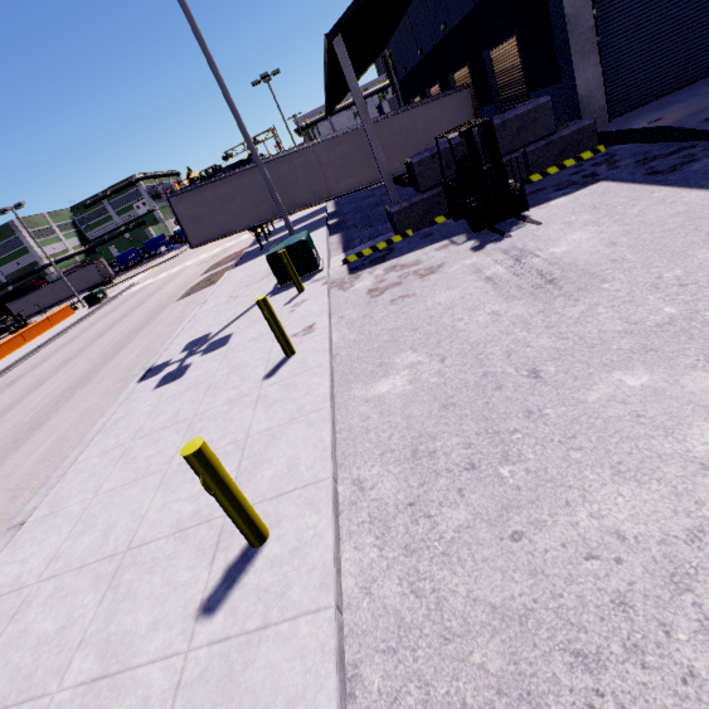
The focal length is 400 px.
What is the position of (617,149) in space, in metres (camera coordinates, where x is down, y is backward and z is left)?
(-5.38, -10.60, -6.84)

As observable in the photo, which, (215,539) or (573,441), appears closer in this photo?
(573,441)

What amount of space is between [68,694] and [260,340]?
621cm

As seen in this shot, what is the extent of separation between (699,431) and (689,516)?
0.81m

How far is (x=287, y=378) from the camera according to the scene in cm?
654

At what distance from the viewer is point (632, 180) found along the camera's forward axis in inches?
325

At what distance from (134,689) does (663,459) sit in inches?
171

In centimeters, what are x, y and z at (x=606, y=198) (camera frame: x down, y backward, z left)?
(-309, -803, -494)

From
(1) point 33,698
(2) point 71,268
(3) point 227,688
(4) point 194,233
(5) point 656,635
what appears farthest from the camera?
(2) point 71,268

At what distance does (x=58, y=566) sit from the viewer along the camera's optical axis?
4.73m

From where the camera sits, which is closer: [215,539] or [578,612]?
[578,612]

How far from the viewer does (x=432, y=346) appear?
5.86 metres

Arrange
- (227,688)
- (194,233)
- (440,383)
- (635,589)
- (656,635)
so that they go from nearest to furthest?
(656,635)
(635,589)
(227,688)
(440,383)
(194,233)

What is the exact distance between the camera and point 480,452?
12.8ft

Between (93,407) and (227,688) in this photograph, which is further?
(93,407)

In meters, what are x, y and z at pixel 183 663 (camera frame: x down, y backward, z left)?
(2.33, -3.10, 1.30)

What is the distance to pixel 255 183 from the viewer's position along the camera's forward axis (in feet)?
63.2

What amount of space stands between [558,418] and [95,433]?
8.13m

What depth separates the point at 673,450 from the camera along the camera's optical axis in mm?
3193

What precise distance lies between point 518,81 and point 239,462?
1674 centimetres

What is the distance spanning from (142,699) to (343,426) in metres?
3.00

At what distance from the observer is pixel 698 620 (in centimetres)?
234

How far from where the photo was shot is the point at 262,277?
1447 cm
